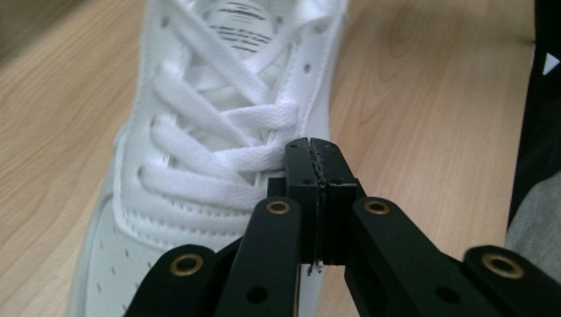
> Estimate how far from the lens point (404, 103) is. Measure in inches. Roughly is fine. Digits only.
9
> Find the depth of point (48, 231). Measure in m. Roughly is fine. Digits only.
0.14
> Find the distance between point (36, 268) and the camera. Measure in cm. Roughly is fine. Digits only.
13
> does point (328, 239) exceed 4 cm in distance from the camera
Yep
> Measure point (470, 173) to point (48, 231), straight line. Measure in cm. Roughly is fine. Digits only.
27
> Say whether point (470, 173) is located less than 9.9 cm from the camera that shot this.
Nope
